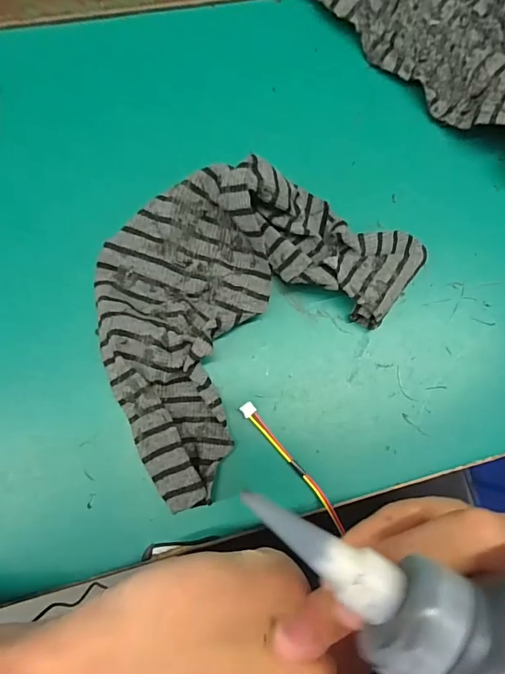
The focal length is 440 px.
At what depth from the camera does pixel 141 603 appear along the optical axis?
143 millimetres

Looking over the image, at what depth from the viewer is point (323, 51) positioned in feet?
0.953

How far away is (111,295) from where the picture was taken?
0.244 m

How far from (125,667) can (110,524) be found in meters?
0.102

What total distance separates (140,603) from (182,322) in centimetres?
13.3

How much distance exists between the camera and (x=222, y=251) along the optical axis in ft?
0.839

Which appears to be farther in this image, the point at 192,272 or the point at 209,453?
the point at 192,272

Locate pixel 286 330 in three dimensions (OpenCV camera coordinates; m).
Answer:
(0.020, -0.002, 0.253)

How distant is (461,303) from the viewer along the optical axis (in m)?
0.263

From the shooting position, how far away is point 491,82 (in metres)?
0.276

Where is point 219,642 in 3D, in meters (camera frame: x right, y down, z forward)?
(-0.011, 0.099, 0.133)

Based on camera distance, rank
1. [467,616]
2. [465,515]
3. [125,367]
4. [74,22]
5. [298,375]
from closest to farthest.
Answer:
[467,616] < [465,515] < [125,367] < [298,375] < [74,22]

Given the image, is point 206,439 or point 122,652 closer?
point 122,652

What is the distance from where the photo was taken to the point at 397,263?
251 millimetres

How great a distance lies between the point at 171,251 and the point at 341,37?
17.1 centimetres

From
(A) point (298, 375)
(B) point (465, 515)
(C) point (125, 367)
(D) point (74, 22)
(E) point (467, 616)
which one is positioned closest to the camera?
(E) point (467, 616)

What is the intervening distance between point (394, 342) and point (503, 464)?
0.749m

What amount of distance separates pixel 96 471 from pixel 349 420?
0.459 ft

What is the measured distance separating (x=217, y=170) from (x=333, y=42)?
12.0cm

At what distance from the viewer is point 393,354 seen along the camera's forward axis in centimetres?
25.4

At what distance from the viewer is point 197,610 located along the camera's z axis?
138mm

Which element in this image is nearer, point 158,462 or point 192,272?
point 158,462

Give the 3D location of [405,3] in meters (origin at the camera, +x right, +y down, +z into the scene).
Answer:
(0.094, -0.198, 0.286)
